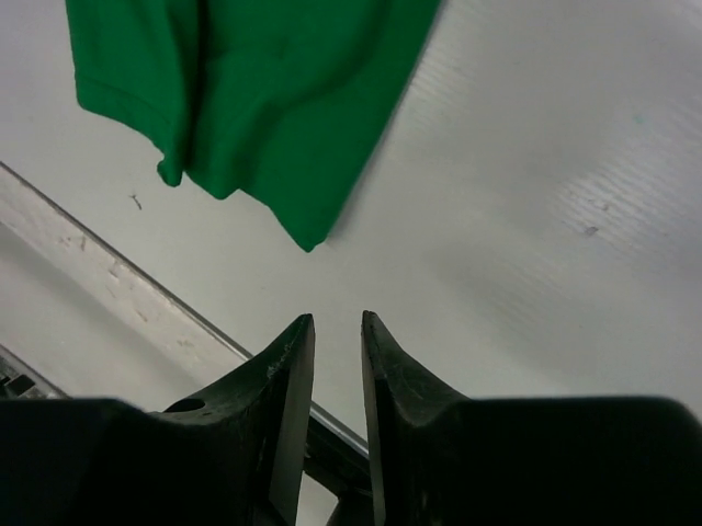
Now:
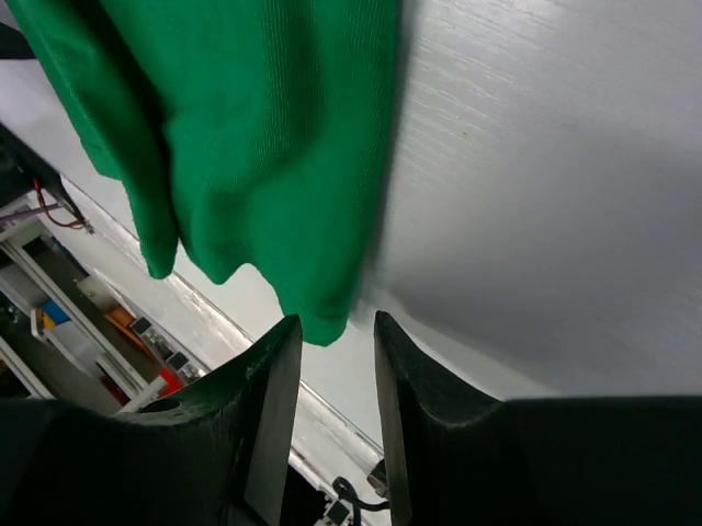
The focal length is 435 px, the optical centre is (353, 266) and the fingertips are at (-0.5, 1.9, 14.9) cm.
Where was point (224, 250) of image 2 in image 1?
[237, 165]
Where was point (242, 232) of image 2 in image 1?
[259, 151]
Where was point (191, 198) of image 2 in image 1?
[229, 115]
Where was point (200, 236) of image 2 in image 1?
[228, 146]
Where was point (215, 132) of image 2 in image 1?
[276, 61]
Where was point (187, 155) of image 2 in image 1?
[236, 78]
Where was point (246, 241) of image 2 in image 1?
[256, 162]
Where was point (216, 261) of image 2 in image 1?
[229, 173]
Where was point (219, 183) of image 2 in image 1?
[278, 94]
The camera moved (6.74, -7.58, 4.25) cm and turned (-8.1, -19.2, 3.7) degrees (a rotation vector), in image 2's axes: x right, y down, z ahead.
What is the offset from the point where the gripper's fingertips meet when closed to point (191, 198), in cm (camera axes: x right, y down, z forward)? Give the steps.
Same point in image 1: (229, 115)
Lens distortion: small
With the camera's turn undone = (229, 115) rotated by (8.1, 19.2, -3.7) degrees = (364, 54)
Parallax in x = 364 - 191 = 173 px
Pixels from centre = 364 - 353 = 11 px
Depth = (focal length × move right - pixels from centre × move ahead) / parallax = (435 × 6.74 - 11 × 4.25) / 173 = (2931.9 - 46.75) / 173 = 2885.15 / 173 = 16.7 cm
Right of the camera = (x - centre x) × depth / focal length = (191 - 353) × 16.7 / 435 = -6.2 cm
Down from the camera = (y - centre y) × depth / focal length = (198 - 266) × 16.7 / 435 = -2.6 cm
Offset = (right, down, depth) - fingertips = (-6.2, -2.6, 16.7) - (-0.5, 1.9, 14.9) = (-5.7, -4.5, 1.8) cm
Between the fingers? no
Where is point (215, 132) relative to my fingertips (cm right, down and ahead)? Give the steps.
Same point in image 1: (276, 61)
Lens distortion: small
With the camera's turn undone = (276, 61) rotated by (8.1, 19.2, -3.7) degrees = (407, -17)
Parallax in x = 407 - 215 = 192 px
Pixels from centre = 407 - 353 = 54 px
Depth = (focal length × move right - pixels from centre × move ahead) / parallax = (435 × 6.74 - 54 × 4.25) / 192 = (2931.9 - 229.5) / 192 = 2702.4 / 192 = 14.1 cm
Right of the camera = (x - centre x) × depth / focal length = (215 - 353) × 14.1 / 435 = -4.5 cm
Down from the camera = (y - centre y) × depth / focal length = (132 - 266) × 14.1 / 435 = -4.3 cm
Offset = (right, down, depth) - fingertips = (-4.5, -4.3, 14.1) - (-0.5, 1.9, 14.9) = (-4.0, -6.2, -0.8) cm
Between the fingers? no
